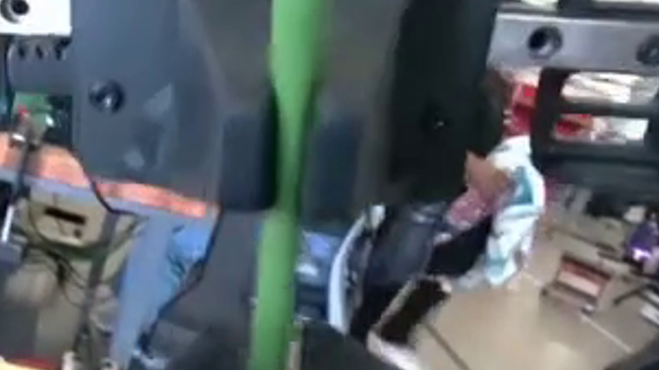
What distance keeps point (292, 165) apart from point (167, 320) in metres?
0.405

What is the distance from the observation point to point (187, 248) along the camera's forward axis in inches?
60.00

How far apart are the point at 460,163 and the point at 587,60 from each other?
3.3cm

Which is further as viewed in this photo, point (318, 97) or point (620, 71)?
point (620, 71)

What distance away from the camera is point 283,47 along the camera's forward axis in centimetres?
8.5

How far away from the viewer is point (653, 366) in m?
0.556

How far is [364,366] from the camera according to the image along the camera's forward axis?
0.086 meters

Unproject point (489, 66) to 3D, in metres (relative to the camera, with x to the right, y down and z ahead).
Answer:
(0.030, -0.022, 0.145)

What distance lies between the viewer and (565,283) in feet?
18.471

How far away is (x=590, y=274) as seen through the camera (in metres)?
5.606

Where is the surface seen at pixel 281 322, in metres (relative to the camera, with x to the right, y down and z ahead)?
(-0.007, 0.019, 0.096)

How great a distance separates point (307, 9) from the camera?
0.276 feet

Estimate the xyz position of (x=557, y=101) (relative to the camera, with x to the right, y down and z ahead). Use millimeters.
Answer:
(46, -17, 156)

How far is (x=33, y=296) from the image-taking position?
226.9 cm

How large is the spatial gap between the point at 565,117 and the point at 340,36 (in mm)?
82

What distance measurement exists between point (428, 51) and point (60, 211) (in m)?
2.986

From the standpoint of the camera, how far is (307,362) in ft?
0.296

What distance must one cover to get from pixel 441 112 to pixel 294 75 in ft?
0.187

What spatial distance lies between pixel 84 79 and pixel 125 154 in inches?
0.60

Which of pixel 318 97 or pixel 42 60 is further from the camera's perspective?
pixel 42 60
